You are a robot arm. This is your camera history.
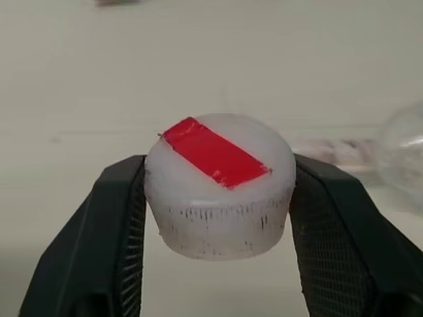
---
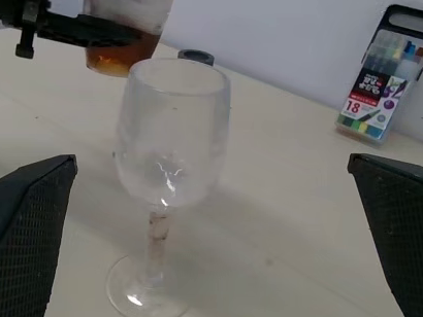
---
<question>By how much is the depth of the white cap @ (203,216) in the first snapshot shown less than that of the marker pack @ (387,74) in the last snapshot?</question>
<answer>47.1cm</answer>
